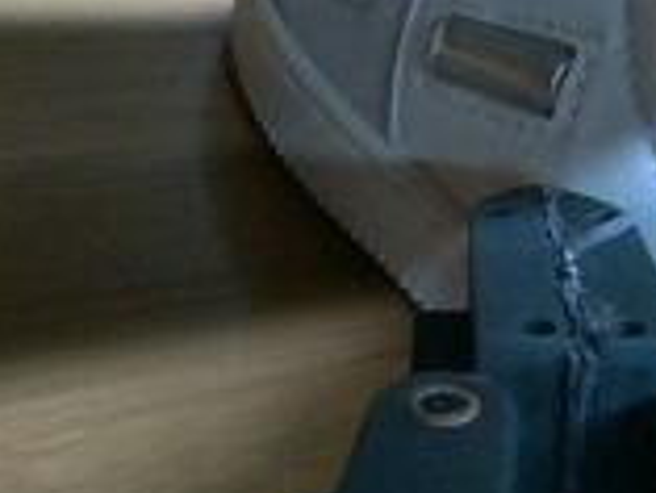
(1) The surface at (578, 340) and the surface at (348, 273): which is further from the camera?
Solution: the surface at (348, 273)
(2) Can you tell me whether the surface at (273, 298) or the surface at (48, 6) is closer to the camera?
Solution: the surface at (273, 298)
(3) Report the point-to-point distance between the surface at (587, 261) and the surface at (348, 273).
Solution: 6.0 cm
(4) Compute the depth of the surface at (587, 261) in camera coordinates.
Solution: 8.8 cm
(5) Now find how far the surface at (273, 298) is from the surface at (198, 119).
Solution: 3.9 cm
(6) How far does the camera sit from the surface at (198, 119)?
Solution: 15.9 cm
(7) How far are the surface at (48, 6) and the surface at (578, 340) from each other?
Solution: 12.8 cm
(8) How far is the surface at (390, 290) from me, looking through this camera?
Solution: 14.3 cm
